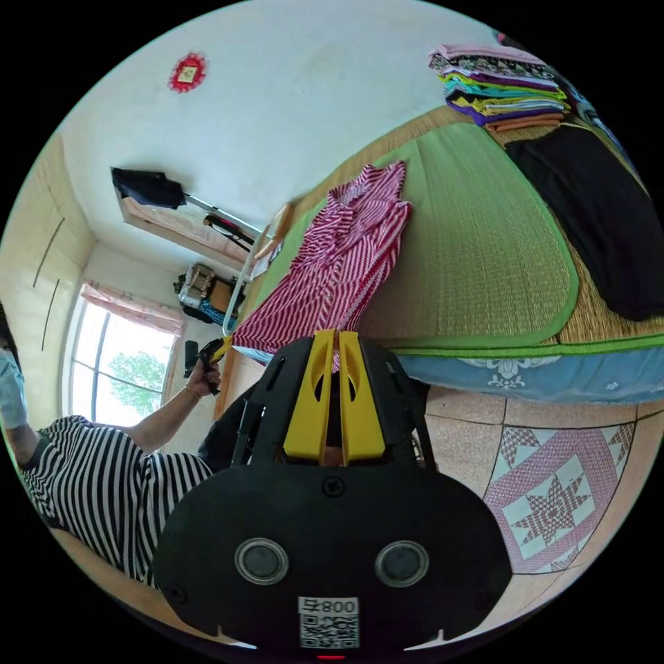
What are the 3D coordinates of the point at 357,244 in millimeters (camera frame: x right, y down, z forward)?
(70, -267, 529)

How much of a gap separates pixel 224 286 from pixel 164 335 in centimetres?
159.6

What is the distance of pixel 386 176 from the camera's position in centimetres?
51.5

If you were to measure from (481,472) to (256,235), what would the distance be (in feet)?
7.788

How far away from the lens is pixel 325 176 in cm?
100.7

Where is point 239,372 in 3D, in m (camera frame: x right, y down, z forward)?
(-1.635, 0.637, 3.105)

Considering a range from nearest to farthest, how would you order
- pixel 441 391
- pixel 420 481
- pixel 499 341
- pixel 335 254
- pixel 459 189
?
pixel 420 481 < pixel 499 341 < pixel 459 189 < pixel 335 254 < pixel 441 391

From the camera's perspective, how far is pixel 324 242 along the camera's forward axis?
0.678 meters

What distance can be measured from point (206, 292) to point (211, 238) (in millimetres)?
912

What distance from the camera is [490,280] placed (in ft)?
0.782

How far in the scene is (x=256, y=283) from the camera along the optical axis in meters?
1.335

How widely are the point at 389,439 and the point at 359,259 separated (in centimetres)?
50.3

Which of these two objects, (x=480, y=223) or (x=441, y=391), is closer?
(x=480, y=223)

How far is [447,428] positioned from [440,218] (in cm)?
80.7

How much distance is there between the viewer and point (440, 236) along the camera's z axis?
12.91 inches

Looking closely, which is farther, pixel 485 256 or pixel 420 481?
pixel 485 256

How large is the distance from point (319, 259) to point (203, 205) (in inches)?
62.75

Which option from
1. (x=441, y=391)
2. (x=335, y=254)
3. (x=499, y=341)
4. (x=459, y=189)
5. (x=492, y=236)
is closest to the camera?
(x=499, y=341)

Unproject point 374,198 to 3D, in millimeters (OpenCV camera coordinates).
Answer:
(138, -460, 544)

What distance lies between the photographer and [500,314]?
21.5 centimetres

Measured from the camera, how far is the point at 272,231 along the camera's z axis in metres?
1.267

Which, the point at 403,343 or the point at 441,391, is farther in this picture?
the point at 441,391

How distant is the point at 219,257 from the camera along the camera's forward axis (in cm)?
237.0
